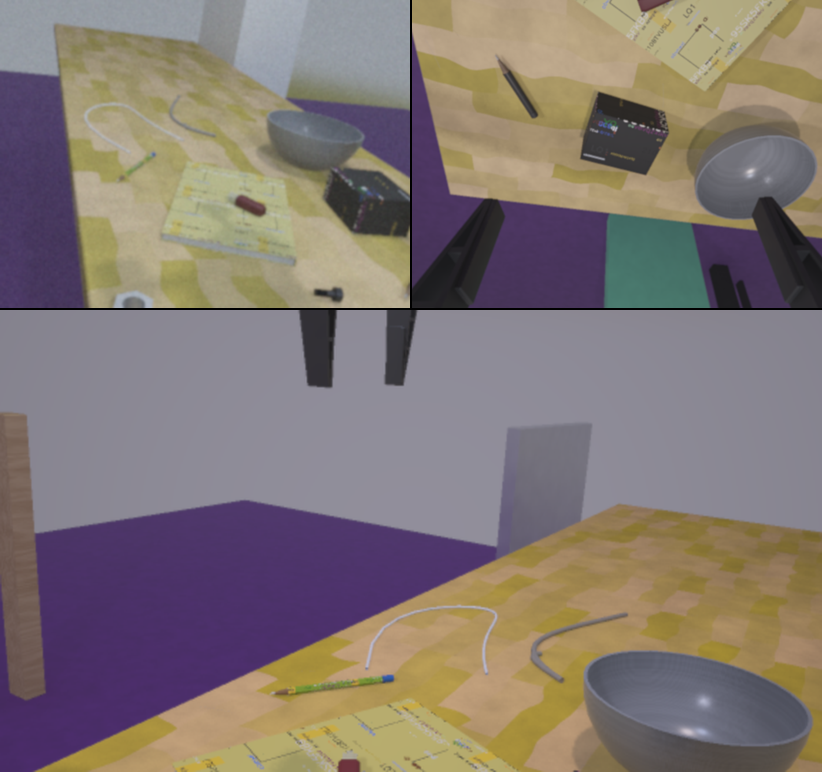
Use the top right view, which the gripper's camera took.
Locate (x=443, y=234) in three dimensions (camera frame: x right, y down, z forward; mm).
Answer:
(-1238, 573, 2202)

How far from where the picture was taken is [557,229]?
216.7 centimetres

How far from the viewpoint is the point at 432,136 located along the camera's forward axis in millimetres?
1643

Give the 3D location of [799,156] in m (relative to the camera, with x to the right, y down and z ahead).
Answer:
(0.278, 0.004, 0.452)

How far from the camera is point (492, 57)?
1.316ft

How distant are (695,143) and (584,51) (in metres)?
0.227

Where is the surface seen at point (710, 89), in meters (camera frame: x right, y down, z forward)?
(0.134, -0.092, 0.428)

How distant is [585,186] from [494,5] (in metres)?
0.316

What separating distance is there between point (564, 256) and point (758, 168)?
213.1cm

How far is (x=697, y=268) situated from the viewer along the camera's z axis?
1.819m

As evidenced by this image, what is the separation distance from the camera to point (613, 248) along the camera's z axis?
182.3 centimetres

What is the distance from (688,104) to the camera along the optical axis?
444 millimetres

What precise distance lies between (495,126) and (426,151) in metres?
1.510

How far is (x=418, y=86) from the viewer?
145.4 cm

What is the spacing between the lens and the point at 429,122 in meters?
1.588

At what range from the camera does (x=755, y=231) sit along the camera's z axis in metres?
2.187

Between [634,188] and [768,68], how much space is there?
0.963ft
